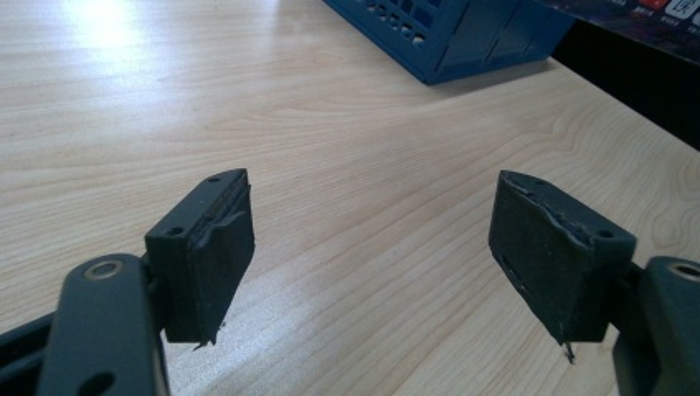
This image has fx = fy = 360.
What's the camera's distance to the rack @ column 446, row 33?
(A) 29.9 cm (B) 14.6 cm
(A)

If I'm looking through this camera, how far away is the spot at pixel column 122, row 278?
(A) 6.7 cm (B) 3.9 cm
(A)

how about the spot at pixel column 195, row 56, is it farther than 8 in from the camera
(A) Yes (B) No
(A)

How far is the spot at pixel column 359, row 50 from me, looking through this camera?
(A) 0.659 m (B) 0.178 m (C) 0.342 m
(C)

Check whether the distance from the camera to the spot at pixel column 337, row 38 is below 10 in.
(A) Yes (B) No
(B)

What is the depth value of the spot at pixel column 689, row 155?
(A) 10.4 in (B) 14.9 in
(B)

